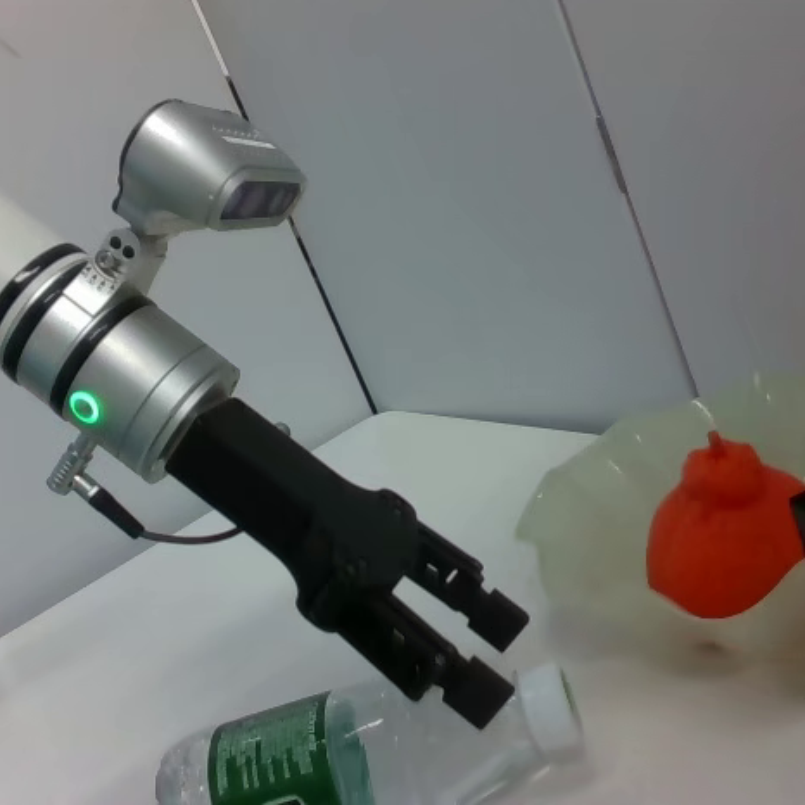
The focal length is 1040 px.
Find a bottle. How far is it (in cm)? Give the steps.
Pixel: (356, 745)
Opposite edges: (160, 767), (580, 728)
Span in the image = sqrt((580 - 160)^2 + (767 - 728)^2) = 422 px
Physical span ≈ 18.0 cm
Distance = focal length * physical span / span in the image = 1040 * 18.0 / 422 = 44.4 cm
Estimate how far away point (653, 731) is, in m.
0.432
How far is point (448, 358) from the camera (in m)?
0.874
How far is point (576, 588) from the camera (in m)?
0.488
